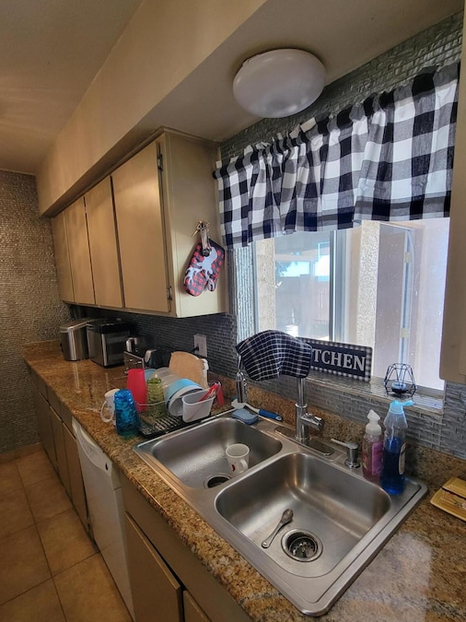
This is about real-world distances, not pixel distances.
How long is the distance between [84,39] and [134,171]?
461 mm

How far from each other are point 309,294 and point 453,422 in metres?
0.68

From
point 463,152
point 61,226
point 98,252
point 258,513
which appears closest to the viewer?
point 463,152

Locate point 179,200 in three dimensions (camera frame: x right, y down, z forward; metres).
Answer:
(-0.22, -0.45, 1.36)

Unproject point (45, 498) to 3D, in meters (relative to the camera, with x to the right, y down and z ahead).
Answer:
(-1.32, 1.33, 2.16)

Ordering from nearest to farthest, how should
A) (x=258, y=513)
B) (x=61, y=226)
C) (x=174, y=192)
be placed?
(x=258, y=513), (x=174, y=192), (x=61, y=226)

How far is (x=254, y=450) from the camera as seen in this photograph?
1.20 meters

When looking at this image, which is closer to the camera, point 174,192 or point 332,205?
point 332,205

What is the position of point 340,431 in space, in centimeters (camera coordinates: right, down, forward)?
(37, 42, 106)

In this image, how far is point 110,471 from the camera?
1.11 meters

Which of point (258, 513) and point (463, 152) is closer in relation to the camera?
point (463, 152)

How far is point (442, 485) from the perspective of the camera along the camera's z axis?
821 millimetres

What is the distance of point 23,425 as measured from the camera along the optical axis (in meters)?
2.69

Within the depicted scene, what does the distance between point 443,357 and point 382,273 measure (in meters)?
0.59

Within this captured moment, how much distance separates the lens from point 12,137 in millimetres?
2039

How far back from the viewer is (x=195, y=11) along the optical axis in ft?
3.08

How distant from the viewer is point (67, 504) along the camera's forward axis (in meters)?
2.08

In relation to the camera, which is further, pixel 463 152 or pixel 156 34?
pixel 156 34

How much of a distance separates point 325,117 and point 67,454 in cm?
207

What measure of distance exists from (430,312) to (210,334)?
101 centimetres

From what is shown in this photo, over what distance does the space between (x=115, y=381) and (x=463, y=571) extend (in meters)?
1.75

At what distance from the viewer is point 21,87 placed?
5.09 ft

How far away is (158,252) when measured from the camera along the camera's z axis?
4.65ft
